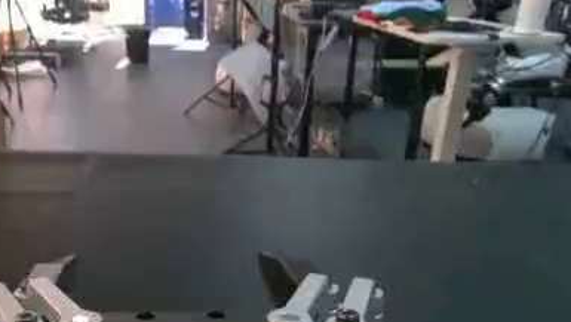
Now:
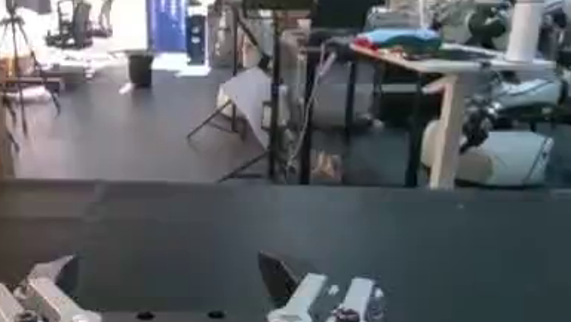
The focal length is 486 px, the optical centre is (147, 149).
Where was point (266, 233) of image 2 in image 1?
[266, 208]
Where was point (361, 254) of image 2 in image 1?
[362, 232]
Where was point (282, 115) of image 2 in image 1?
[281, 90]
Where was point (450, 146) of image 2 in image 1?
[452, 121]
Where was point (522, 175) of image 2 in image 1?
[524, 152]
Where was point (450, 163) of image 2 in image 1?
[451, 139]
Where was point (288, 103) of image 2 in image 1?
[287, 78]
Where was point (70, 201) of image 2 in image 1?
[63, 174]
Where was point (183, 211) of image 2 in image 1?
[180, 185]
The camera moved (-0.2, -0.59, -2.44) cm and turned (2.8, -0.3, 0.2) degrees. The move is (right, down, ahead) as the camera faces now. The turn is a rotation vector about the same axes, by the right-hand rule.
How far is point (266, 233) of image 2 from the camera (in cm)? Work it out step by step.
Same point in image 1: (266, 208)
Lens distortion: small
Without the rotation = (266, 208) rotated by (-2.8, 0.3, -0.2) degrees = (270, 232)
Shift in x = 270 - 266 = 4 px, too small to triangulate
Depth by eye ~ 51.3 cm
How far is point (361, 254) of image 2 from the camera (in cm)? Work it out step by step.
Same point in image 1: (362, 232)
Lens distortion: small
Without the rotation = (362, 232) rotated by (-2.8, 0.3, -0.2) degrees = (367, 256)
Shift in x = 367 - 361 = 6 px, too small to triangulate
Depth by eye ~ 46.5 cm
